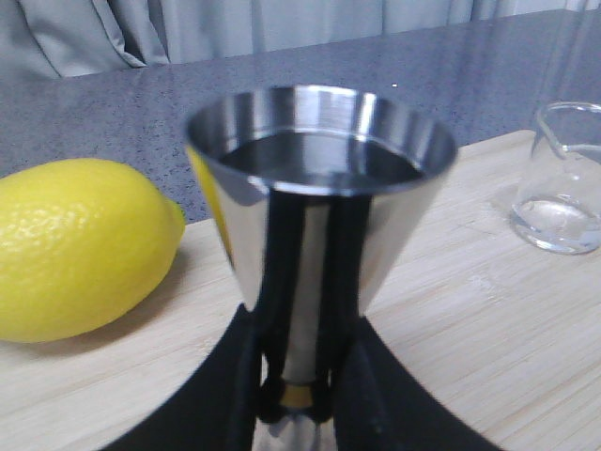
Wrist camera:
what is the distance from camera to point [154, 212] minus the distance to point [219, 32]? -14.5 inches
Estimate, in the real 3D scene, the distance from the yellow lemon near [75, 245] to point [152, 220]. 1.1 inches
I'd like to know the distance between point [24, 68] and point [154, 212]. 15.1 inches
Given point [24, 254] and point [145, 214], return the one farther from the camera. Point [145, 214]
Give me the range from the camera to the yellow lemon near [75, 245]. 6.1 inches
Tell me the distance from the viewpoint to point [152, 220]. 6.9 inches
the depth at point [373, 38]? 24.1 inches
